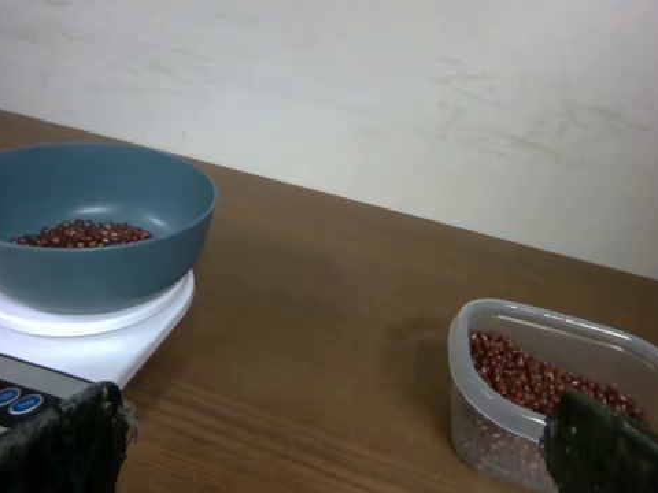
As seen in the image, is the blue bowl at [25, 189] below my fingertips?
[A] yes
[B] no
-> B
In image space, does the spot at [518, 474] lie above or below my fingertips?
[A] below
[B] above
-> A
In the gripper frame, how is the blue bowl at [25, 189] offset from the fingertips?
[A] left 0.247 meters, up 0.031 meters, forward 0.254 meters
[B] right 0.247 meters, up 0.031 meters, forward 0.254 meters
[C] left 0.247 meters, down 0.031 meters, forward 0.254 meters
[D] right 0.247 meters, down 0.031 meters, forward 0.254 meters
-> C
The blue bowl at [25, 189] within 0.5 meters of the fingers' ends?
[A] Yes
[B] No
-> A
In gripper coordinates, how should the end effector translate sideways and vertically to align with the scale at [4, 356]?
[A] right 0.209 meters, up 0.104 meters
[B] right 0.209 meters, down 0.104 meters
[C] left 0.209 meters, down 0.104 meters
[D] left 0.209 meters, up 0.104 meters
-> C
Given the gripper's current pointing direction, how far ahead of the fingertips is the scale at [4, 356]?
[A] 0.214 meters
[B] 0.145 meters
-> B
